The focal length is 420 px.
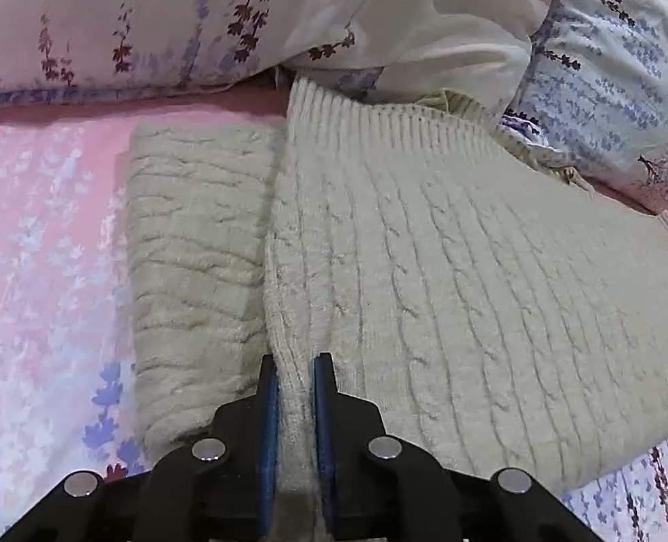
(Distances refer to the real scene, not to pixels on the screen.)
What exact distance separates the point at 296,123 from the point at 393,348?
12.2 centimetres

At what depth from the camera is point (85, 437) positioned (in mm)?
103

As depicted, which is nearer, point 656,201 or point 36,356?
point 36,356

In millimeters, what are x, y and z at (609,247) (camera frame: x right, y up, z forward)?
(198, 16, 254)

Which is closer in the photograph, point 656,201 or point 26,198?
point 26,198

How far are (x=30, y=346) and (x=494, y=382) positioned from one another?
0.522 ft

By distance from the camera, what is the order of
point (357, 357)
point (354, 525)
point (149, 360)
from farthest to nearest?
1. point (357, 357)
2. point (149, 360)
3. point (354, 525)

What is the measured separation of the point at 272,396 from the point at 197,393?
0.021 metres

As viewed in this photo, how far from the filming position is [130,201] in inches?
5.62

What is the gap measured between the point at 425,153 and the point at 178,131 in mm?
129

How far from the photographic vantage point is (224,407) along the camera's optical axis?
9.1 centimetres

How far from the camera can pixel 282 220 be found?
0.497 feet

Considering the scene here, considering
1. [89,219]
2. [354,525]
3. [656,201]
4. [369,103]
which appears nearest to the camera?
[354,525]

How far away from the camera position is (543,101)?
0.309m

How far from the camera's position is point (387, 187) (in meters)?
0.186

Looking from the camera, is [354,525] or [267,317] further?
[267,317]

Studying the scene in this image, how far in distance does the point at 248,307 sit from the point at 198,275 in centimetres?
1.9

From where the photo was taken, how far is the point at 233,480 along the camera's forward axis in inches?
2.78

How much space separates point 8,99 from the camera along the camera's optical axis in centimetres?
16.8

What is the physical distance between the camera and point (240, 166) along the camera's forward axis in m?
0.169

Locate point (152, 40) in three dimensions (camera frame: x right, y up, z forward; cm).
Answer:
(-8.7, 11.4, 16.9)

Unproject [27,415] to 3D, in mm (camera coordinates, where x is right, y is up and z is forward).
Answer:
(-93, -46, 98)

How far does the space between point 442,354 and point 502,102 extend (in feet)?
0.736
